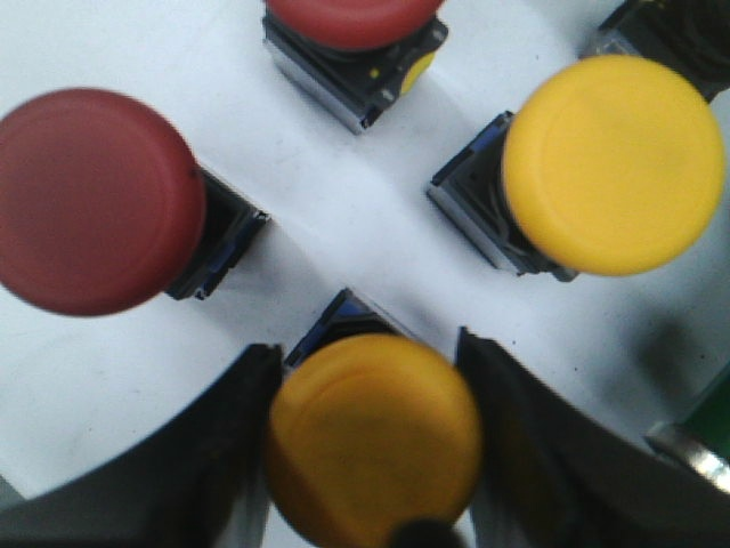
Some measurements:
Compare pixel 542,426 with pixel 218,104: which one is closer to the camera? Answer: pixel 542,426
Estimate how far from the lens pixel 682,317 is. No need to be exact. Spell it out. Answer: one hundred seventy-five millimetres
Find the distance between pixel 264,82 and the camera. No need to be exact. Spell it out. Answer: one hundred sixty-nine millimetres
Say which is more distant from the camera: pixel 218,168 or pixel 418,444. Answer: pixel 218,168
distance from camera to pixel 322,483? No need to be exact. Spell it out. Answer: ninety-three millimetres
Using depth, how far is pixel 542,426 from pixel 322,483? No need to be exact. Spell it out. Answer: thirty-seven millimetres
